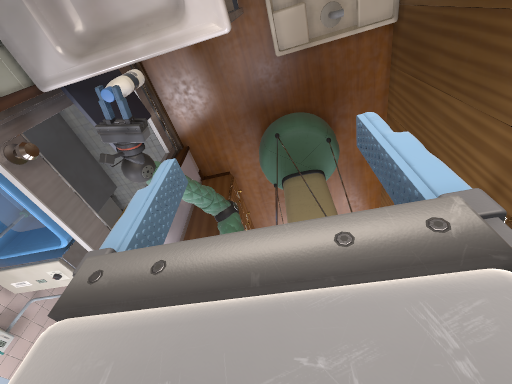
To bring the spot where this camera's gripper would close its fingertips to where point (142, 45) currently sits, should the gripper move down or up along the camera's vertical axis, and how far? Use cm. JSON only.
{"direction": "up", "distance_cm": 37.5}

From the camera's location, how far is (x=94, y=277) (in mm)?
70

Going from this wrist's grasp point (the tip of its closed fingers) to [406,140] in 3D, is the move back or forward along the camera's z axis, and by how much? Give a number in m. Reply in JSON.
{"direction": "back", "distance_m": 0.048}

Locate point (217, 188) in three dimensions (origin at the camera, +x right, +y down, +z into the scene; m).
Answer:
(-0.273, -0.025, 1.705)

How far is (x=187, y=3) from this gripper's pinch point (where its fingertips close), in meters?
0.66

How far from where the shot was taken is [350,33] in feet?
4.08

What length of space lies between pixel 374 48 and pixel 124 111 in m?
1.37

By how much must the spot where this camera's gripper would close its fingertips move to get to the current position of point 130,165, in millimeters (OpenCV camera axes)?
(-340, -46, 493)

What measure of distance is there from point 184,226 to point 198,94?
0.82 metres

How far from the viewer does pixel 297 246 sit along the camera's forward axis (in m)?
0.06

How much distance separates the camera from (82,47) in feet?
2.32

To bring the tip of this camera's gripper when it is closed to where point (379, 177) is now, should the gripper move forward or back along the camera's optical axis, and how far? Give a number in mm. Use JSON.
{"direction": "back", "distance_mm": 36}

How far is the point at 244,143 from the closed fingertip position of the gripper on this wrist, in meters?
1.60

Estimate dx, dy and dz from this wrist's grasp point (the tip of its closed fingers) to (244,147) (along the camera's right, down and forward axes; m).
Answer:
(-0.088, -0.295, 1.581)

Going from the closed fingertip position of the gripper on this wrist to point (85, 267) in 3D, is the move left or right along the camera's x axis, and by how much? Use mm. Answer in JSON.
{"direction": "left", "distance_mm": 58}

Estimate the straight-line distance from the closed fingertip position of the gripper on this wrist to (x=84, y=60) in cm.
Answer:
80.8

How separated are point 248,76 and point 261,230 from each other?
5.042ft

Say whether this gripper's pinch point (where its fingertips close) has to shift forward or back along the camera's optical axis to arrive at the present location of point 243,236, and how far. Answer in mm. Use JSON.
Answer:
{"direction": "back", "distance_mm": 83}

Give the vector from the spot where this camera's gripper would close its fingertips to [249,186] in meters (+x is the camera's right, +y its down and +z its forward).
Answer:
(-0.058, -0.019, 1.801)

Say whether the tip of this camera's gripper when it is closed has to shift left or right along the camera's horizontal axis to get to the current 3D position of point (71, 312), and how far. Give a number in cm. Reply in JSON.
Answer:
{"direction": "left", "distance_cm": 5.3}
